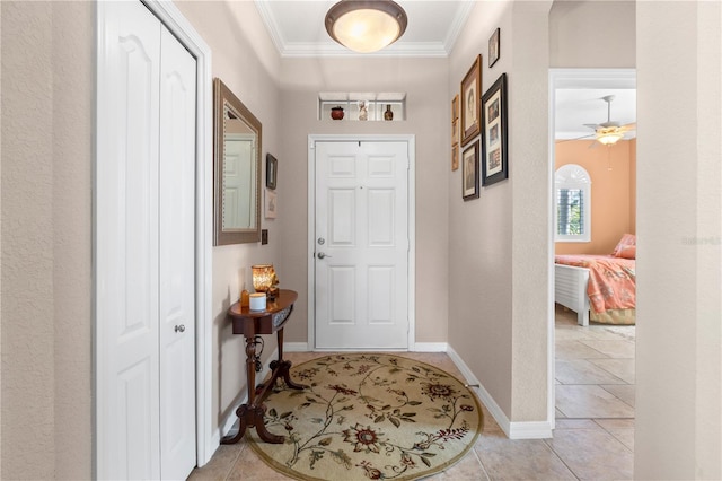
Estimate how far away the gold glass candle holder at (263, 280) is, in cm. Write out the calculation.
Edge pixels: (271, 264), (271, 299)
True span ≈ 24.4 cm
Span in the image = 299 - 264 = 35 px
Focal length ≈ 320 px
Depth = focal length · true span / span in the image = 320 · 24.4 / 35 = 223.1 cm
